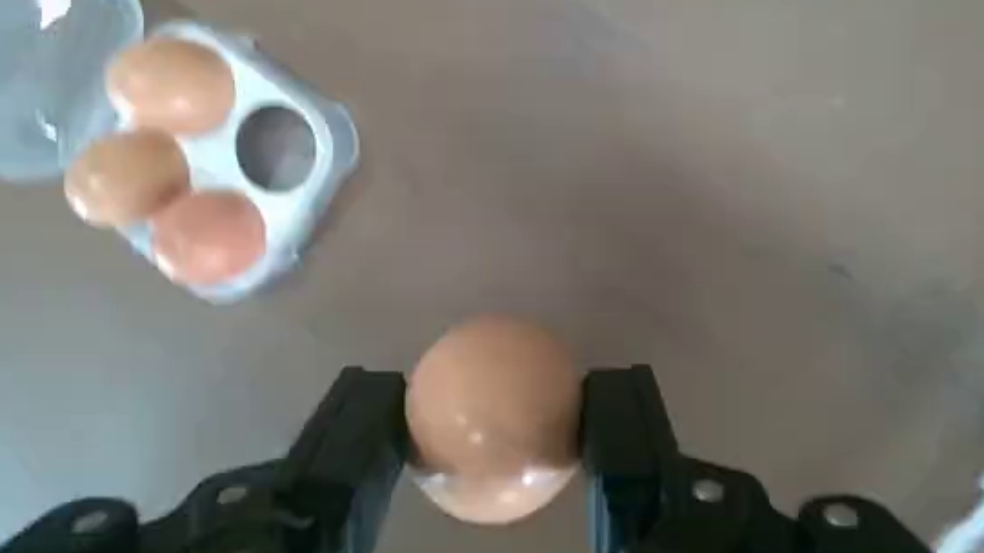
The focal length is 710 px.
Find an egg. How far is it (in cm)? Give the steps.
Location: (492, 415)
Edges: (492, 317), (492, 524)
Span in the image = 524 - 317 = 207 px
True span ≈ 3.7 cm
Distance = focal length × true span / span in the image = 710 × 3.7 / 207 = 12.7 cm
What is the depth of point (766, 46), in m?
0.295
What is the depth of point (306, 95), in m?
0.315
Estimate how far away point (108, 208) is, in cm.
29.7
